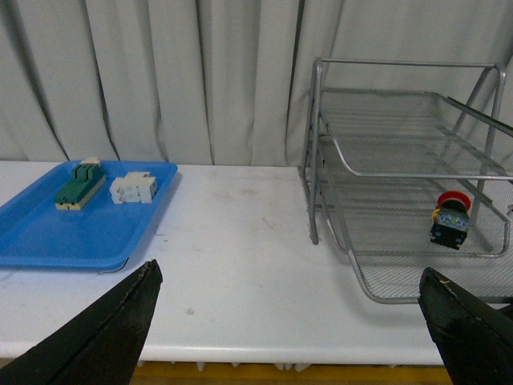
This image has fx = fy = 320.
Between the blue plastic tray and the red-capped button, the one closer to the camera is the red-capped button.
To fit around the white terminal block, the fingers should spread 88 millimeters.
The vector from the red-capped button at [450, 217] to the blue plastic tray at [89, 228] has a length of 543 millimeters.
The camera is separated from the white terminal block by 606 millimeters.
